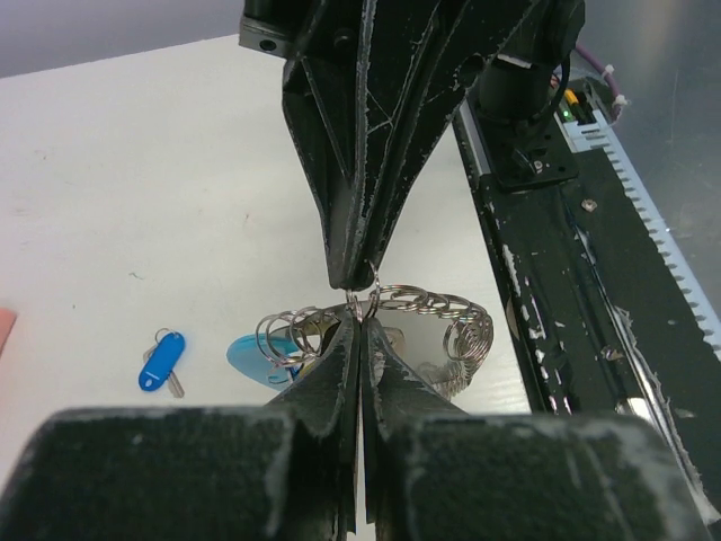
Measured from the camera, the blue-tagged key at column 166, row 354 is 13 in away.
The actual length of the blue-tagged key at column 166, row 354 is close to 2 in.
